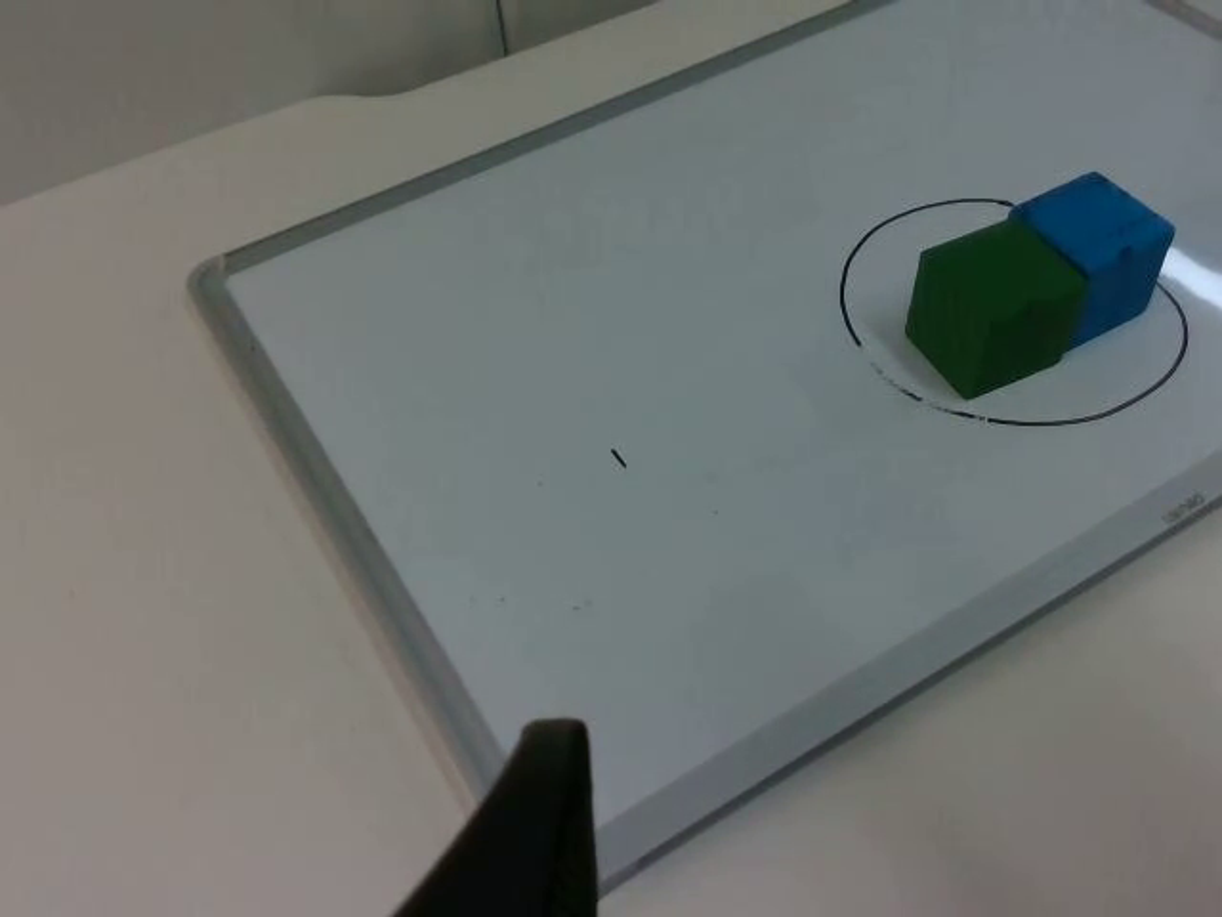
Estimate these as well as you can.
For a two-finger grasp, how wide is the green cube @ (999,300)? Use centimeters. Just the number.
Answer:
7.4
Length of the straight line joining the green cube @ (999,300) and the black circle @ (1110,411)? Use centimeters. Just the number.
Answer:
7.4
